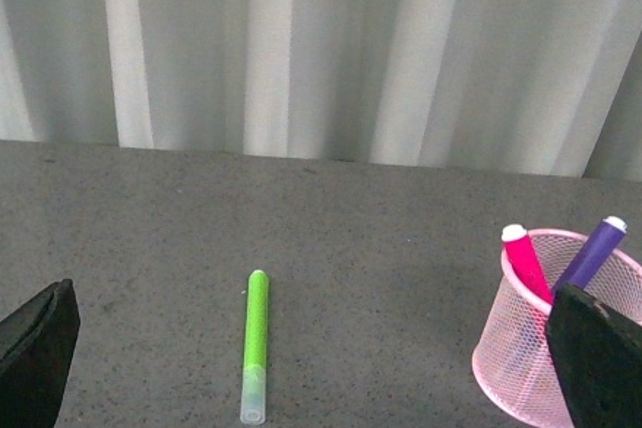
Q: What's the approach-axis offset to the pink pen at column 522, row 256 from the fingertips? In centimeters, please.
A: Something like 21.5 centimeters.
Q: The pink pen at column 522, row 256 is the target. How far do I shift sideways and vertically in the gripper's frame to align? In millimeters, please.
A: Move the gripper 160 millimeters right and 152 millimeters down.
